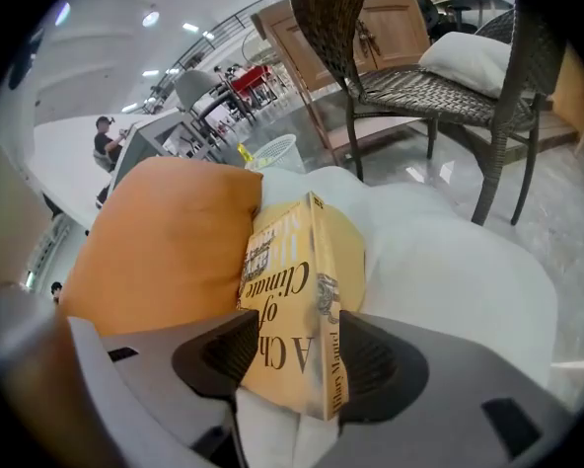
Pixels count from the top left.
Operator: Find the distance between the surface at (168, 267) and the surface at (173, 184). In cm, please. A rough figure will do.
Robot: ~19 centimeters
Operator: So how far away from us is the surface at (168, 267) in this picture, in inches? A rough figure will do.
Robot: ~7 inches
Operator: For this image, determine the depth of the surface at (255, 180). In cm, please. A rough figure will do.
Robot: ~43 centimeters
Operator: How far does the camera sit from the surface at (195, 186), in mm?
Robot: ~278 millimeters
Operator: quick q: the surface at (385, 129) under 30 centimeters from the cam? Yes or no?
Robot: no
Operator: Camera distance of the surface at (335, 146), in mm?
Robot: ~638 millimeters
